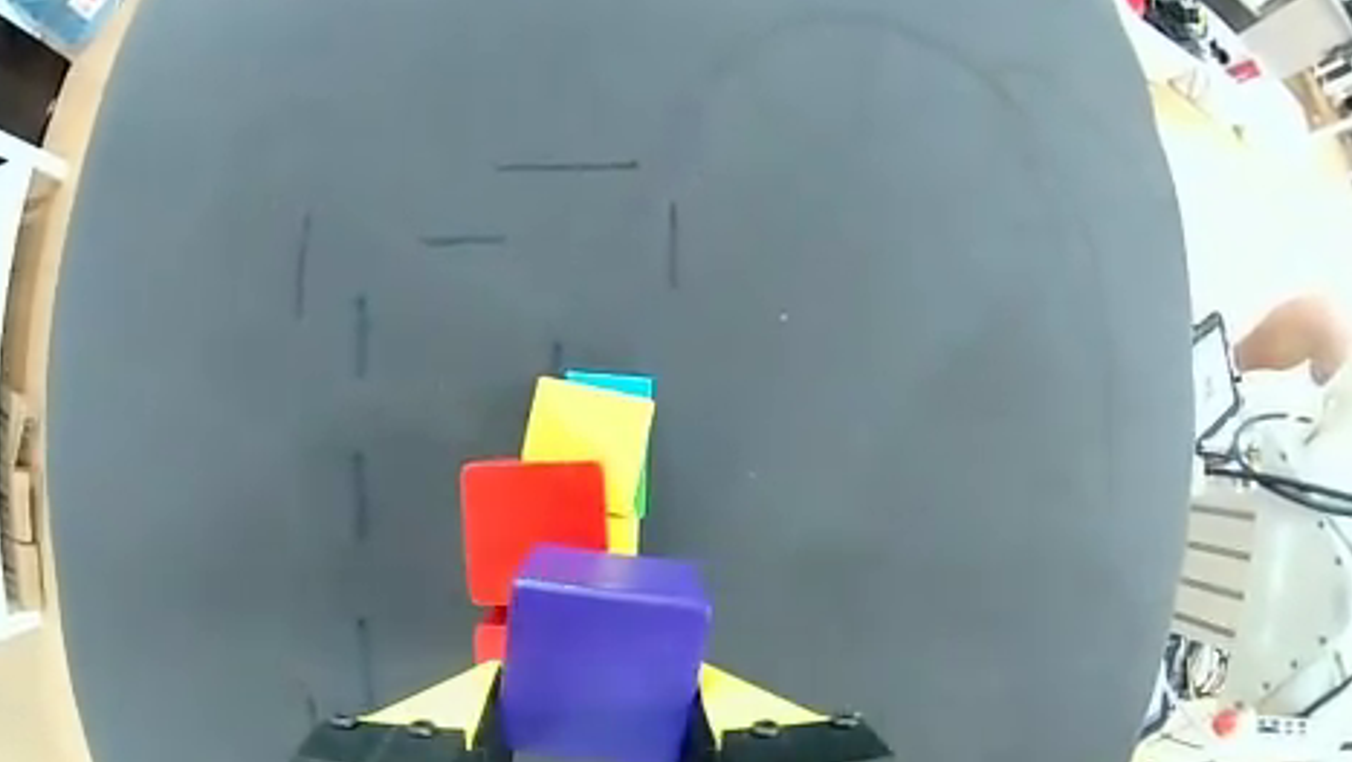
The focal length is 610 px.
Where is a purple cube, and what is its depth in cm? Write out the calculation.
Position in the image: (606, 653)
Edges: (503, 644), (699, 669)
Size in the image = √((699 − 503)² + (669 − 644)²) = 198 px
Physical size ≈ 3.1 cm
Distance from the camera = focal length × physical size ÷ size in the image = 610 × 3.1 ÷ 198 = 9.6 cm
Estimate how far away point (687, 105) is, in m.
0.239
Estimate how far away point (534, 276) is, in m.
0.242
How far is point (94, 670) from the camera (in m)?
0.249
